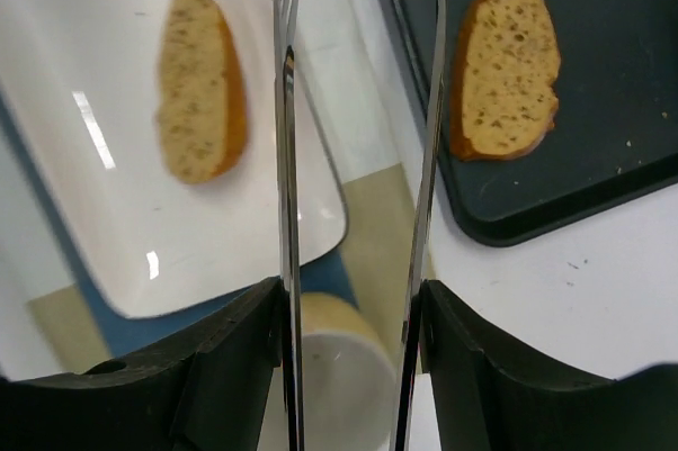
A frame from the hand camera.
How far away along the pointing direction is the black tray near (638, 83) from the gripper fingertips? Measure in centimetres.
21.7 centimetres or so.

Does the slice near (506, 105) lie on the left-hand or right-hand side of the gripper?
That's right.

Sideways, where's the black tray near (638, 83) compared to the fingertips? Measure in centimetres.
Should be 20.6 centimetres to the right.

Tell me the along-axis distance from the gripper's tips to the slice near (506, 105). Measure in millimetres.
It's 169 millimetres.

